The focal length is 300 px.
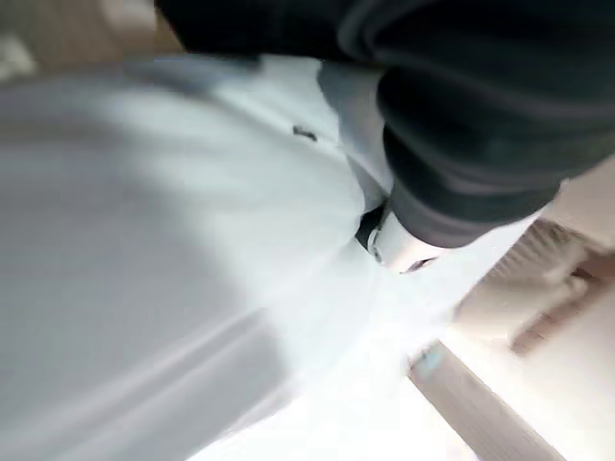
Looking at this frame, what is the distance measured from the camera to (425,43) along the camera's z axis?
0.071 metres

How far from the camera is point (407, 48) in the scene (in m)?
0.074

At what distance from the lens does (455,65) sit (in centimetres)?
7.3

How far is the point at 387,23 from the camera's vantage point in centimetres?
7.6

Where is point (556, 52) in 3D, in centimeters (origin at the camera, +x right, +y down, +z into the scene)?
(6.9, -5.6, 8.6)

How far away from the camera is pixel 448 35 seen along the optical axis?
0.070m

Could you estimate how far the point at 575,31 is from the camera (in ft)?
0.254

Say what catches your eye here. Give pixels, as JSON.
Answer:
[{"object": "duvet", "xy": [143, 239]}]

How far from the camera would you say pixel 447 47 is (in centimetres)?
7.0

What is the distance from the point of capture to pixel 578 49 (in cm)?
8.3
